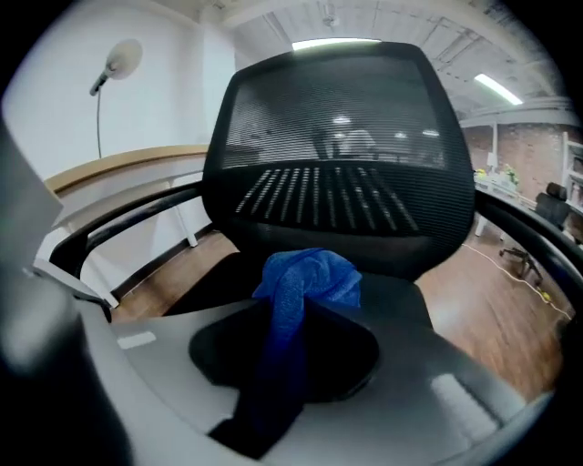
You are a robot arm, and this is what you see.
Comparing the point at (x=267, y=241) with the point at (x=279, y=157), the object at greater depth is the point at (x=267, y=241).
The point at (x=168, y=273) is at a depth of 89.9cm.
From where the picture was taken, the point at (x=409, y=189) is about 15.4cm away.
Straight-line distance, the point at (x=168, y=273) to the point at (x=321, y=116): 138.7cm.
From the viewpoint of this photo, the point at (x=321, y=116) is 18.9cm away.
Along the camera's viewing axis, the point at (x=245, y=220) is 28.4cm out.
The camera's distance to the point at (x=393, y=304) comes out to 20.1cm.
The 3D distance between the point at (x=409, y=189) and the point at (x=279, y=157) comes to 21.4cm.
